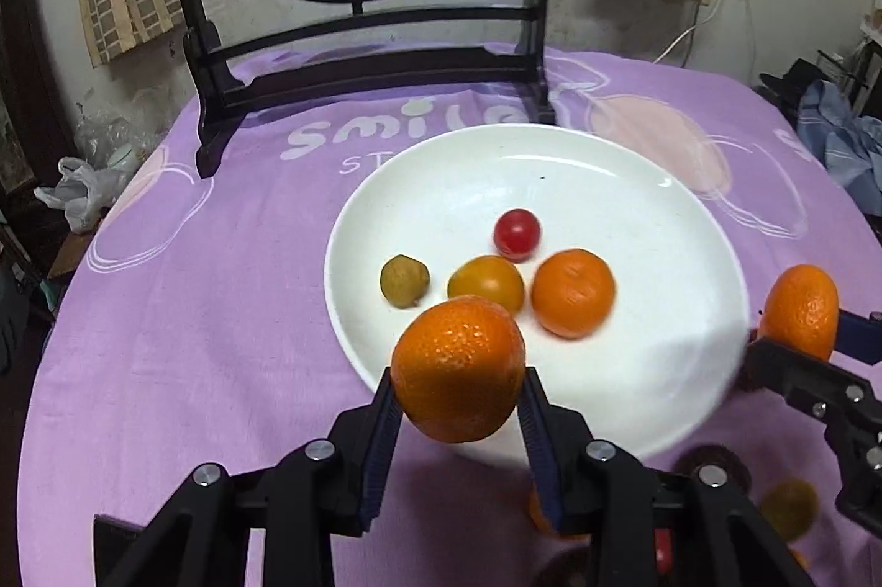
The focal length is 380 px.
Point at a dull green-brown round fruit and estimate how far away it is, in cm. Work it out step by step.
Location: (405, 280)
Endpoints: (380, 273), (427, 291)
Size in the image = √((427 - 380)² + (291 - 273)²) = 50 px
Real size ≈ 2.8 cm
Depth = focal length · real size / size in the image = 380 · 2.8 / 50 = 21.3 cm
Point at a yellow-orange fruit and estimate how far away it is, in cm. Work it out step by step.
Location: (486, 282)
Endpoints: (455, 271), (525, 292)
Size in the image = √((525 - 455)² + (292 - 271)²) = 73 px
Real size ≈ 3.7 cm
Depth = focal length · real size / size in the image = 380 · 3.7 / 73 = 19.3 cm
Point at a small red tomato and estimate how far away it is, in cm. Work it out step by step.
Location: (517, 234)
Endpoints: (496, 221), (538, 247)
Size in the image = √((538 - 496)² + (247 - 221)²) = 49 px
Real size ≈ 2.9 cm
Depth = focal length · real size / size in the image = 380 · 2.9 / 49 = 22.5 cm
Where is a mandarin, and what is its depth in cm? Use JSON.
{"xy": [572, 293], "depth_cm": 18.3}
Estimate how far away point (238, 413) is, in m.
0.178
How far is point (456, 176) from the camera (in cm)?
27.6
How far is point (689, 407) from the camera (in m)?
0.154
